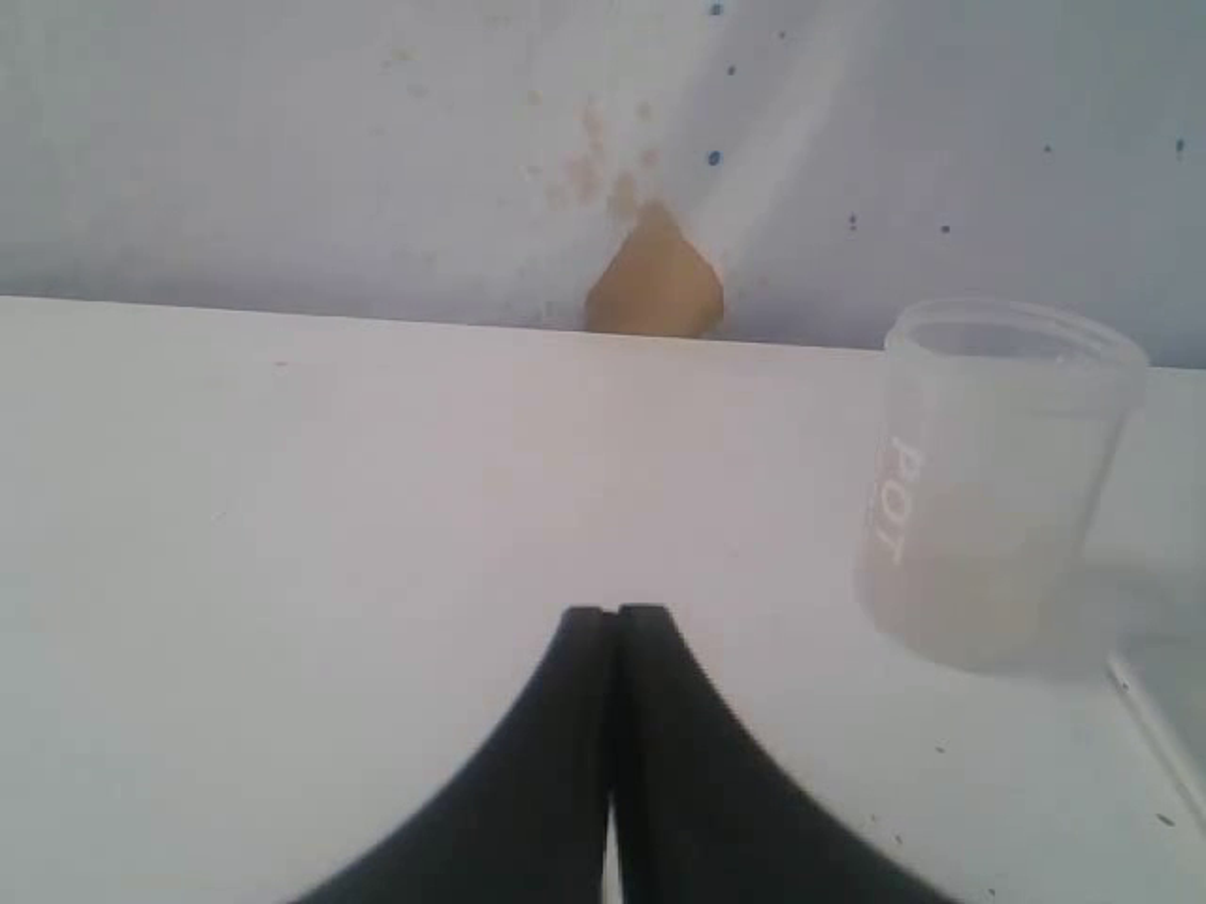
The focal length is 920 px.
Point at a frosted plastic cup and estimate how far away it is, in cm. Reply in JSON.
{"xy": [1010, 396], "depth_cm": 33.4}
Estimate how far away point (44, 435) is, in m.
0.549
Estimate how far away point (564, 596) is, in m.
0.438
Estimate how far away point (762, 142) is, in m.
0.702
